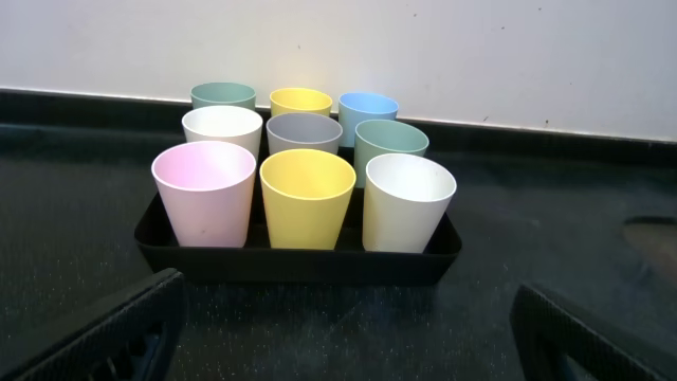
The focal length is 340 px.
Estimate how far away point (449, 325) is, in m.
0.263
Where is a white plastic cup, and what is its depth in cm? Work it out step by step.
Position in the image: (424, 191)
Edge pixels: (407, 251), (412, 156)
Size in pixels = sqrt((412 - 407)^2 + (251 - 156)^2) = 95 px
Actual size: about 8.2 cm
Distance = focal length * actual size / size in pixels = 340 * 8.2 / 95 = 29.3 cm
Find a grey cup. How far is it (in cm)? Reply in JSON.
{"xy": [299, 130], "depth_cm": 34.4}
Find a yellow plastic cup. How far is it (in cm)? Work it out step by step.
Position in the image: (309, 178)
Edge pixels: (308, 149), (308, 248)
Size in pixels = 248 - 149 = 99 px
Actual size: about 8.0 cm
Distance = focal length * actual size / size in pixels = 340 * 8.0 / 99 = 27.5 cm
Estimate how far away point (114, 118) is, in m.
0.456
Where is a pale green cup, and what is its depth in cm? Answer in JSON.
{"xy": [384, 137], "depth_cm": 36.5}
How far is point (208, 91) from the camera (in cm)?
38.9
